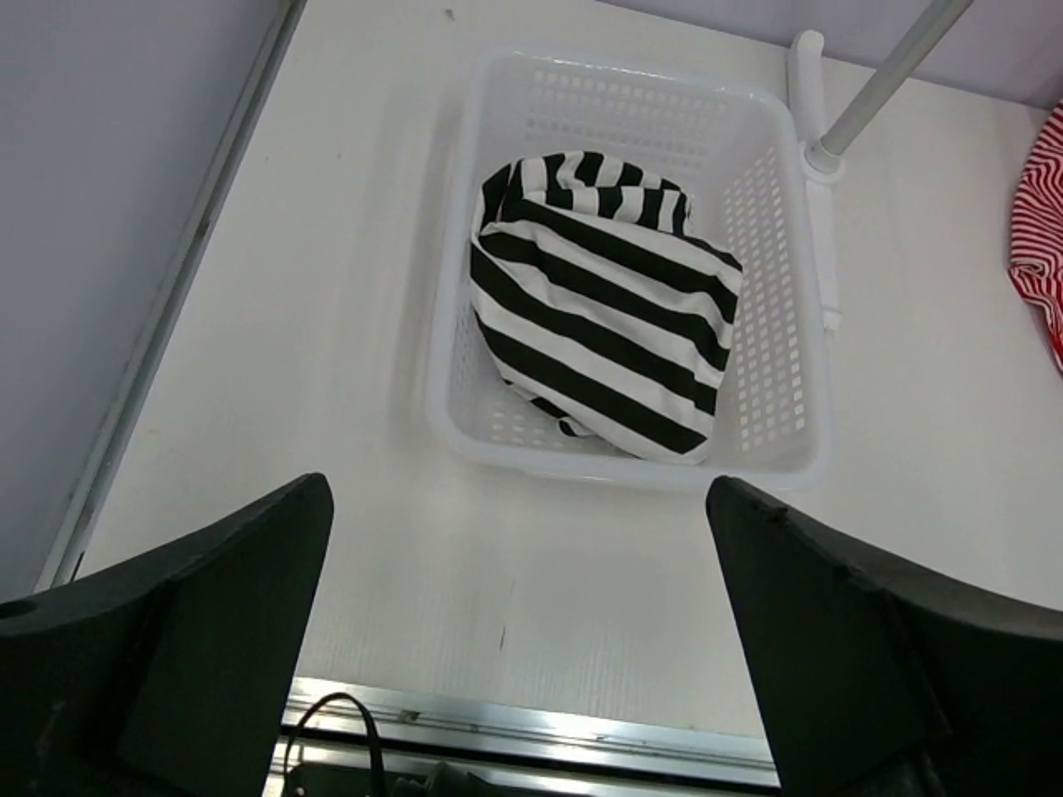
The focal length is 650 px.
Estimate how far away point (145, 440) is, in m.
0.453
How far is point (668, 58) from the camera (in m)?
0.679
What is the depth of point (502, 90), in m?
0.518
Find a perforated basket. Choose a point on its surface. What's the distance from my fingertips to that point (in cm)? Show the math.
Where the fingertips would meet: pixel (525, 488), depth ≈ 14.9 cm
Perforated basket: pixel (721, 140), depth ≈ 55.7 cm
Ahead = object depth − fingertip depth = 55.7 − 14.9 = 40.8 cm
Right of the fingertips ≈ 16.4 cm
Down from the fingertips ≈ -24.8 cm
Distance = √(ahead² + right² + down²) = √(40.8² + 16.4² + (-24.8)²) = 50.5 cm
